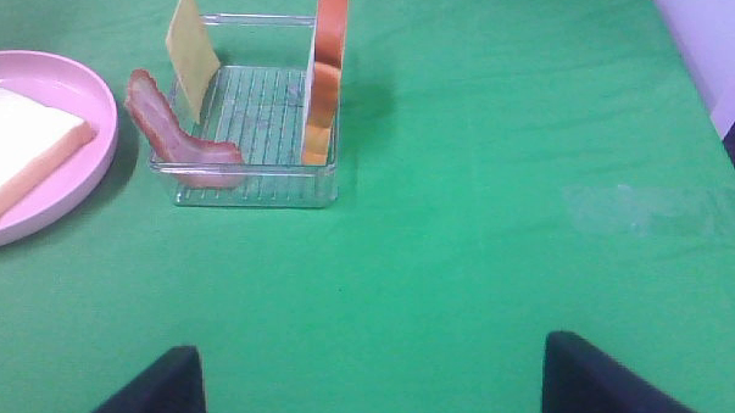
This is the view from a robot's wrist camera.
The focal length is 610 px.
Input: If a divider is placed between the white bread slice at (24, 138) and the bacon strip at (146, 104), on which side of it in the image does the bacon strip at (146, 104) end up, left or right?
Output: Right
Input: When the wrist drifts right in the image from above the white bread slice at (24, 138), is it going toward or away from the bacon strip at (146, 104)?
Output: Toward
